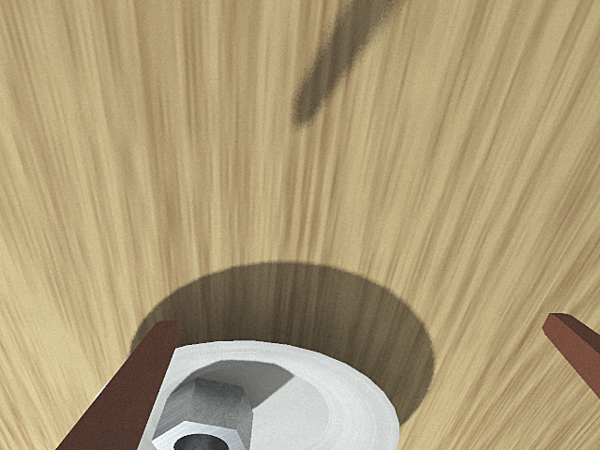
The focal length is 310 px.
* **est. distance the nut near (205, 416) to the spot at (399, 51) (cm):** 15.8
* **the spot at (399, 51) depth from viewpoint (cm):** 9.2
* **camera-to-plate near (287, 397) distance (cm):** 15.9
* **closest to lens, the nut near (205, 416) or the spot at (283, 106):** spot at (283, 106)
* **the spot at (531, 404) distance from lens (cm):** 17.5
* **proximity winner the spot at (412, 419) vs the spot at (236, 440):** spot at (236, 440)
